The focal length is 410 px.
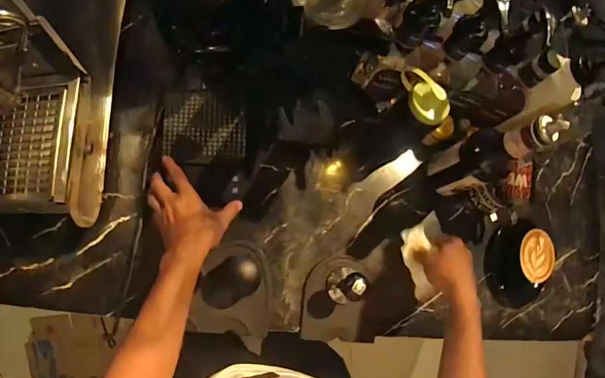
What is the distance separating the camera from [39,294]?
0.56 meters

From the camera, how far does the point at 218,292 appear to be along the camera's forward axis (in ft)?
1.94

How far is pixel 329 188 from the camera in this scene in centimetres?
67.6

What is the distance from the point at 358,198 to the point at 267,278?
0.662 feet

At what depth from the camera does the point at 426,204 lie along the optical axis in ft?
2.32

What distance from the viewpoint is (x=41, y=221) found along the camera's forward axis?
582mm

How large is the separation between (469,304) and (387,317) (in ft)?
0.72

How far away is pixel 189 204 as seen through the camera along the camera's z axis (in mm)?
544

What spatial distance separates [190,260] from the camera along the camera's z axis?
48.6cm

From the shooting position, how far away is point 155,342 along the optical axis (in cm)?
40.9

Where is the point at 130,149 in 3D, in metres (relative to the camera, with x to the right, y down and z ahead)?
(-0.281, -0.074, 0.638)

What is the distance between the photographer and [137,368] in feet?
1.26

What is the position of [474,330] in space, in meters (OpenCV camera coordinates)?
(0.226, 0.163, 0.463)

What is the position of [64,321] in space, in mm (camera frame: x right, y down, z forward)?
(-915, 492, 1323)
